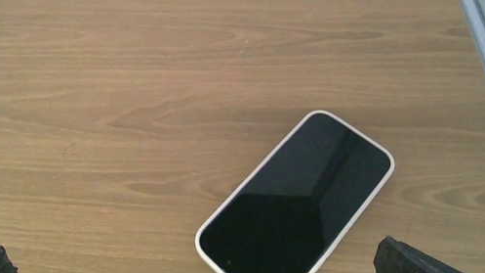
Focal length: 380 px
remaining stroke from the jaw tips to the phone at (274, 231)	5.3 inches
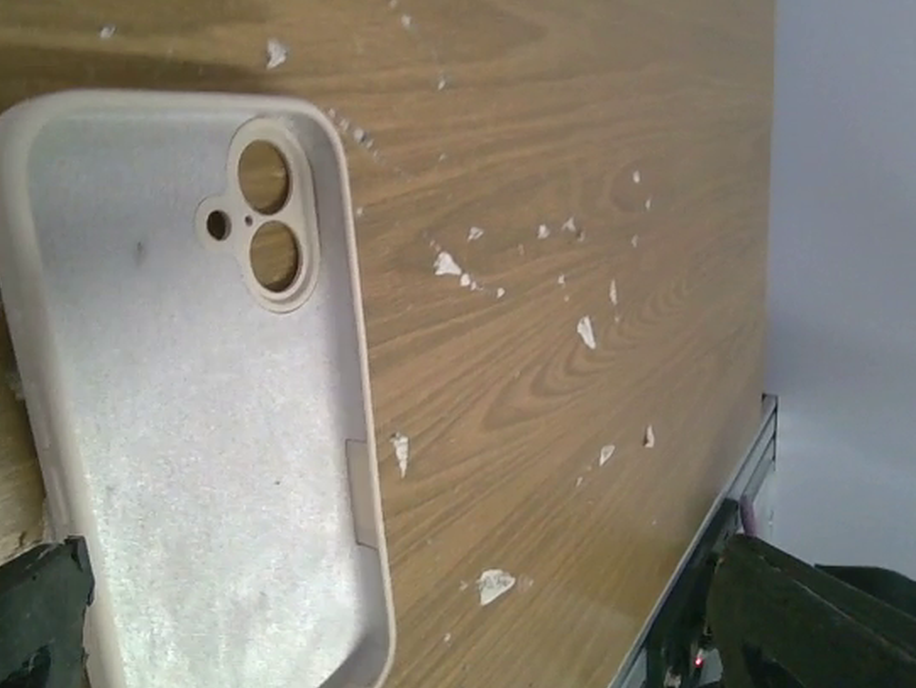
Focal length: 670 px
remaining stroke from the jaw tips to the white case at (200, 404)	1.9 inches
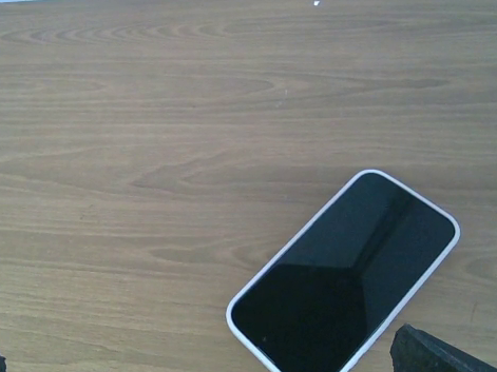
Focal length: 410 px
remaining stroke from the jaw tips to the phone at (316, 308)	5.0 inches
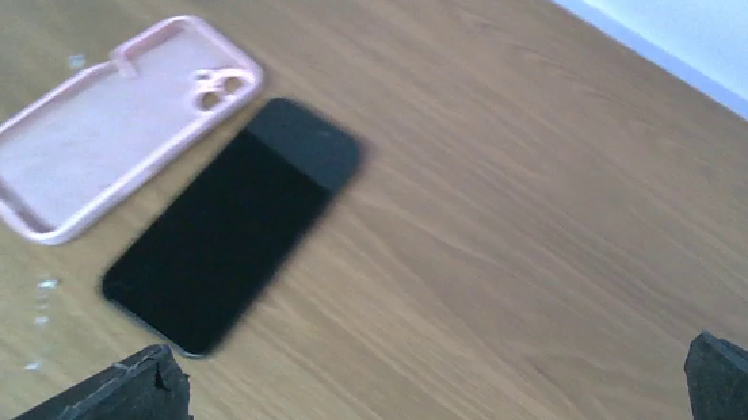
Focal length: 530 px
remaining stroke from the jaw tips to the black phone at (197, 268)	6.1 inches
